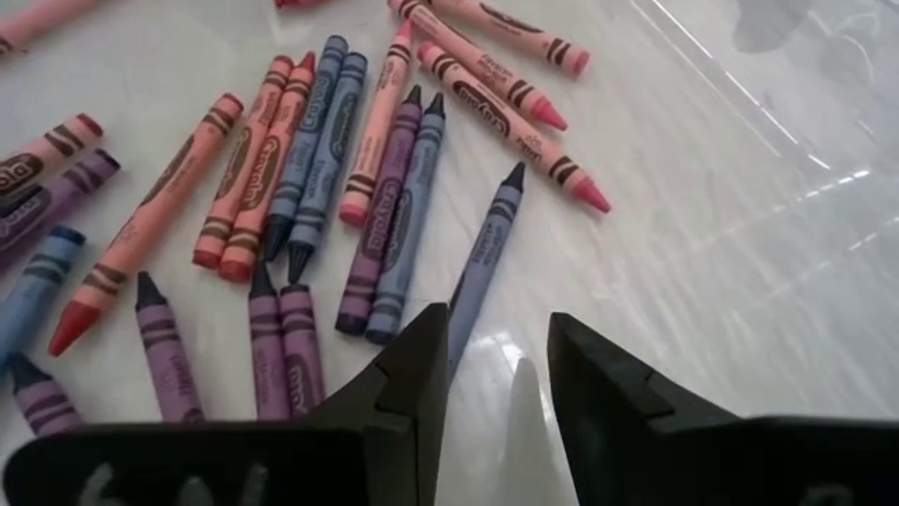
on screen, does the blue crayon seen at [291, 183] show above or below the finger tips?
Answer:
above
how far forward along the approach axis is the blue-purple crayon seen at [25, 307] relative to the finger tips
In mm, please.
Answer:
14 millimetres
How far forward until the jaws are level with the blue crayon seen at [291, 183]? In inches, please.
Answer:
1.8 inches
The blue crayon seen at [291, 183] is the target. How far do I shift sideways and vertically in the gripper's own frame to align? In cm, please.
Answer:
left: 6.1 centimetres, then up: 2.7 centimetres
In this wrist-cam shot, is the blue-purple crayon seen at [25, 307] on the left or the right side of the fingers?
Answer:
left
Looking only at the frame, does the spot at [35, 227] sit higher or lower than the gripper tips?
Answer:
higher
